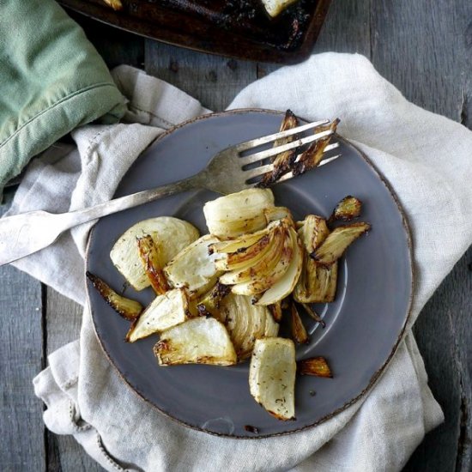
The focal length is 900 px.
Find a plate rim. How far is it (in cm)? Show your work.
Pixel: (375, 373)
Edge pixels: (205, 432), (347, 139)
Size in the image = sqrt((347 - 205)**2 + (432 - 139)**2) = 326 px
Actual size ~ 20.1 cm
Distance from the camera = focal length * actual size / size in the image = 900 * 20.1 / 326 = 55.5 cm
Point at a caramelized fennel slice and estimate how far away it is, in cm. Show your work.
Pixel: (161, 238)
Edge pixels: (117, 268), (187, 222)
Size in the image = sqrt((187 - 117)**2 + (268 - 222)**2) = 84 px
Actual size ~ 5.1 cm
Distance from the camera = focal length * actual size / size in the image = 900 * 5.1 / 84 = 54.6 cm
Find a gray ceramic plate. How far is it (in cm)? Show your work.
Pixel: (345, 318)
Edge pixels: (93, 231), (402, 326)
Size in the image = sqrt((402 - 93)**2 + (326 - 231)**2) = 323 px
Actual size ~ 20.1 cm
Distance from the camera = focal length * actual size / size in the image = 900 * 20.1 / 323 = 56.0 cm
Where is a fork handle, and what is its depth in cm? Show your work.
Pixel: (130, 202)
Edge pixels: (63, 229), (200, 179)
Size in the image = sqrt((200 - 63)**2 + (229 - 179)**2) = 146 px
Actual size ~ 9.0 cm
Distance from the camera = focal length * actual size / size in the image = 900 * 9.0 / 146 = 55.5 cm
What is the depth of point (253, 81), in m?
0.609
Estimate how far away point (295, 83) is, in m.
0.589
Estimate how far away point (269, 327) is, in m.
0.548
